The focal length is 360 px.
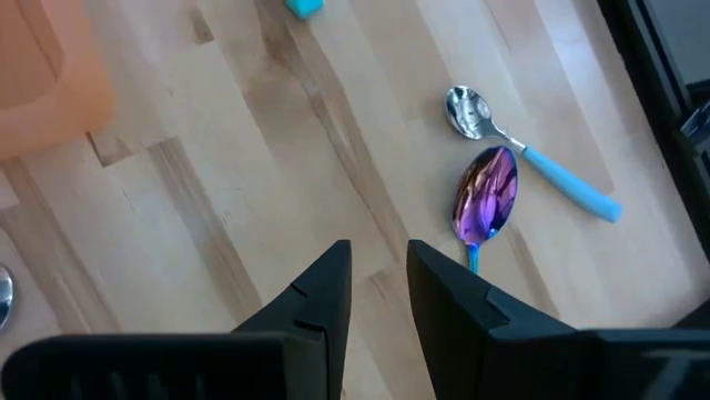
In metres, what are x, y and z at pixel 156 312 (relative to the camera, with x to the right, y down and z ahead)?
(-0.113, 0.066, 0.205)

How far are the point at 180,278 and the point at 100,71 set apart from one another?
12.3 centimetres

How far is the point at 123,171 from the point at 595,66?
0.335 meters

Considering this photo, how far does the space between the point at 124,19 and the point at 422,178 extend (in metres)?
0.203

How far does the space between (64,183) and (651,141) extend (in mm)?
407

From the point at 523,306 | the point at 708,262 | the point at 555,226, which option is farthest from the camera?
the point at 708,262

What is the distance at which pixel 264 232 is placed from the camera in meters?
0.219

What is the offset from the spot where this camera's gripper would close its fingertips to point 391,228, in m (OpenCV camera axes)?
(0.014, 0.001, 0.127)

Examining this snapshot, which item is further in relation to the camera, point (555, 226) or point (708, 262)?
point (708, 262)

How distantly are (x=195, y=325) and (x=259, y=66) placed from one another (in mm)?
159

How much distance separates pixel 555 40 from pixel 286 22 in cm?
19.7

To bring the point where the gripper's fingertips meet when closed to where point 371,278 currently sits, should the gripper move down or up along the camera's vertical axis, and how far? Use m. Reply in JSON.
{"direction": "down", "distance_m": 0.033}

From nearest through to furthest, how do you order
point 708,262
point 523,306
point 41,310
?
point 523,306
point 41,310
point 708,262

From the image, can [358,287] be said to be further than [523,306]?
Yes

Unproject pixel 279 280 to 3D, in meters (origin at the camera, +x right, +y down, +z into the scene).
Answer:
(-0.046, 0.050, 0.220)

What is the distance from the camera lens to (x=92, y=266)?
0.199 m

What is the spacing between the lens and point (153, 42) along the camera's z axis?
210mm

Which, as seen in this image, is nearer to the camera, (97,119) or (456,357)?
(456,357)

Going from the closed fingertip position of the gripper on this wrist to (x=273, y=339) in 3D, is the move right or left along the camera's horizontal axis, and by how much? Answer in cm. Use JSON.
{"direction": "left", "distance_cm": 1.8}

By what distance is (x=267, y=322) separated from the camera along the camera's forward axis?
6.0cm

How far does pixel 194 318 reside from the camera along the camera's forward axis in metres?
0.209

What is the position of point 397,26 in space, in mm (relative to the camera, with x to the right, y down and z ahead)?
(29, -115, 242)

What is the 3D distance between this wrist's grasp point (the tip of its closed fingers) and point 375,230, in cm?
12.4

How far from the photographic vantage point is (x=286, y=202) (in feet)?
0.730

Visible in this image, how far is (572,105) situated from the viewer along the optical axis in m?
0.268

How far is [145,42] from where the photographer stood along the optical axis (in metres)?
0.209

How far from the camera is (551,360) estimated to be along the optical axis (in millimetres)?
45
